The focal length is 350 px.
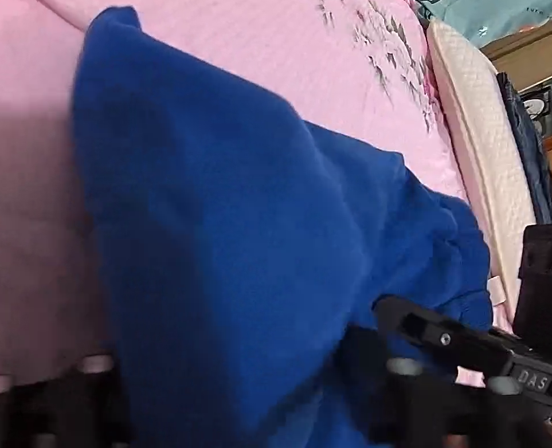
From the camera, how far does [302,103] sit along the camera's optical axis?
238 millimetres

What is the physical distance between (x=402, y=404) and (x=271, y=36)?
9.55 inches

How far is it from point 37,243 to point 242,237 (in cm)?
7.0

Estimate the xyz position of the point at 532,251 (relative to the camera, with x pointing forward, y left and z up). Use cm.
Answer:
(20.8, -18.8, -2.2)

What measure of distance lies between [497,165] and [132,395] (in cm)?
71.8

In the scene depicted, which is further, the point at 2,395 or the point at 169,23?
the point at 169,23

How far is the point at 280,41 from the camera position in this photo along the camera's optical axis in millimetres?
238

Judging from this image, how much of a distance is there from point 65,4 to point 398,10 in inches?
23.27

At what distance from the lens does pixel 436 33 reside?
0.59m

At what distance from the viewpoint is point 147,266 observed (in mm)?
85

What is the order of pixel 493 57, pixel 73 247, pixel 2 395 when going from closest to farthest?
pixel 2 395 < pixel 73 247 < pixel 493 57

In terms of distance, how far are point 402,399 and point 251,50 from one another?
0.695ft

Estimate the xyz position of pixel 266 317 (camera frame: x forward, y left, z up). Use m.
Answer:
(0.087, 0.002, -0.024)

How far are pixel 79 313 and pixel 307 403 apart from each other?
0.257ft

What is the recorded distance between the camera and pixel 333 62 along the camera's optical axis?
295 millimetres

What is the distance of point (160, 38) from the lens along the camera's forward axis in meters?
0.16

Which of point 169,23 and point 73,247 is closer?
point 73,247

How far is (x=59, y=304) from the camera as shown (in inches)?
3.86

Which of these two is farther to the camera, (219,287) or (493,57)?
(493,57)

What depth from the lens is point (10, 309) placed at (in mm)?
84

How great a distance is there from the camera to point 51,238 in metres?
0.10

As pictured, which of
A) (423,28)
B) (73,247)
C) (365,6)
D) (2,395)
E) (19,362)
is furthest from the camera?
(423,28)

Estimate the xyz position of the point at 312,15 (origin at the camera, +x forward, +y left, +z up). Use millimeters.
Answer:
(291, -38, 196)
